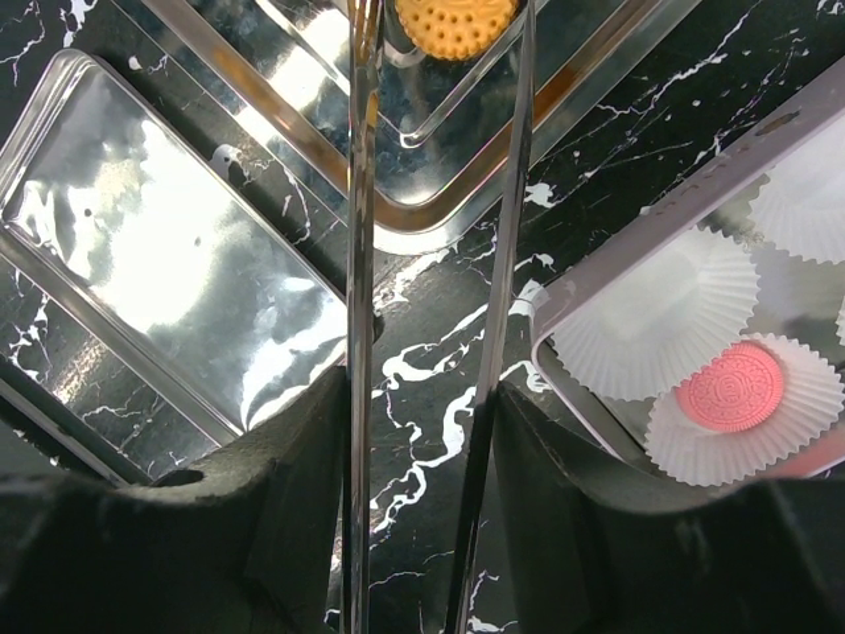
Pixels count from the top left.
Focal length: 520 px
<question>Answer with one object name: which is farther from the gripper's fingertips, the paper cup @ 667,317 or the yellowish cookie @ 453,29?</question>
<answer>the yellowish cookie</answer>
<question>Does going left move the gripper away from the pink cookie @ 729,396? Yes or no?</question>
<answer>yes</answer>
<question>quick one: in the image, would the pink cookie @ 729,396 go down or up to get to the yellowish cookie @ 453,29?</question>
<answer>up</answer>
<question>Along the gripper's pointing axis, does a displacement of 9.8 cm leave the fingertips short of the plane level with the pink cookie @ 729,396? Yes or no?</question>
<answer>no</answer>
